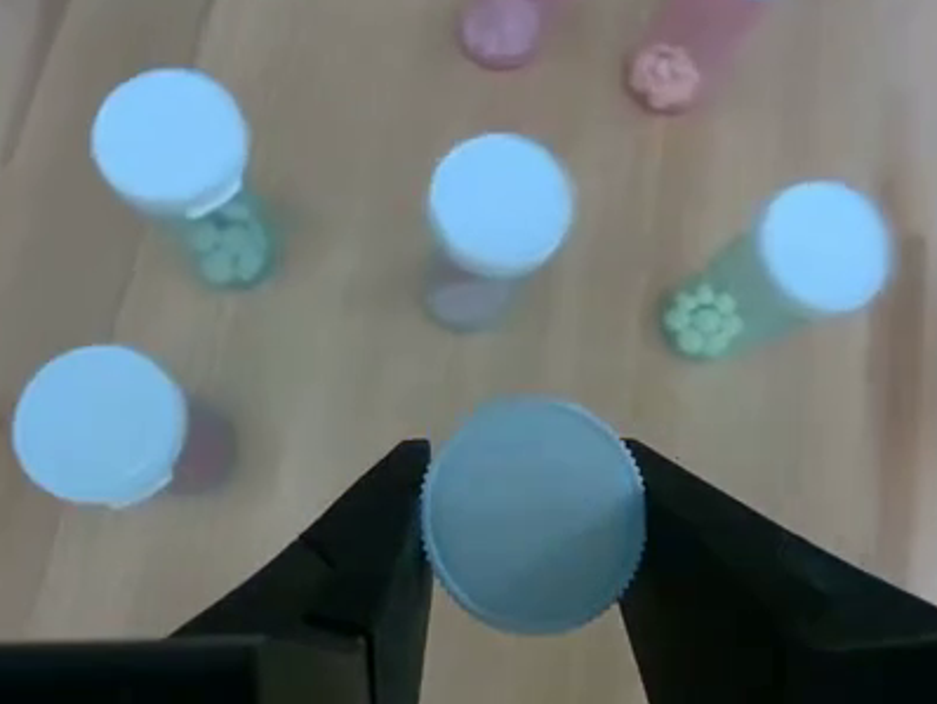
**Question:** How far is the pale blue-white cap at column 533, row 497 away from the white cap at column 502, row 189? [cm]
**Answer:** Straight line: 6.9 centimetres.

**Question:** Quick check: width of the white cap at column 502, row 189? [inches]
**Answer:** I'd put it at 1.0 inches.

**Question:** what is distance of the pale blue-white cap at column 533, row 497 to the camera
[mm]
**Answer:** Its depth is about 88 millimetres.

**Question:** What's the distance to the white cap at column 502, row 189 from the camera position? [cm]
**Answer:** About 13.9 centimetres.

